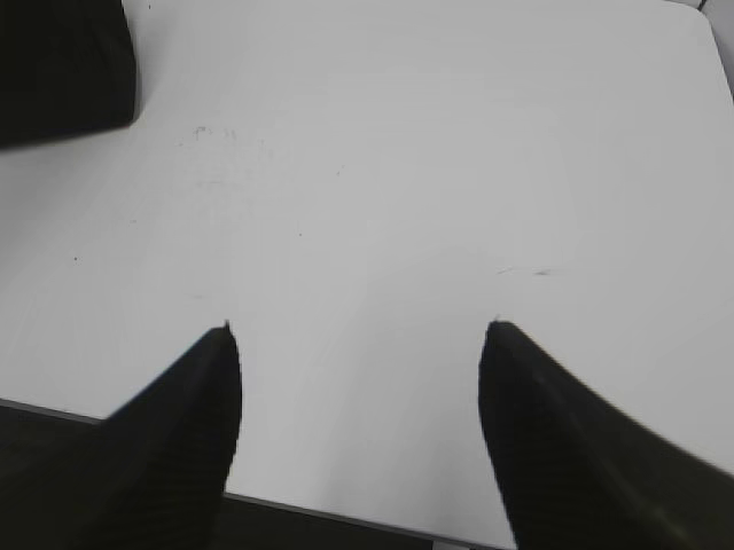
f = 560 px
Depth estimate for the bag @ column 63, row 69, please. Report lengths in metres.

Estimated at 0.407 metres.

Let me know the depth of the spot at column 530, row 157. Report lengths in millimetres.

Approximately 470 millimetres.

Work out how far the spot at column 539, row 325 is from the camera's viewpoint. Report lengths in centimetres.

The depth is 38.1 centimetres.

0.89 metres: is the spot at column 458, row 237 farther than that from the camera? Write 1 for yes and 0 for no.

0

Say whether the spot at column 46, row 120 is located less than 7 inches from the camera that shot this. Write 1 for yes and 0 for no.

0

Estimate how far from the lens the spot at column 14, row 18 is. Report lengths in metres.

Close to 0.370 metres.

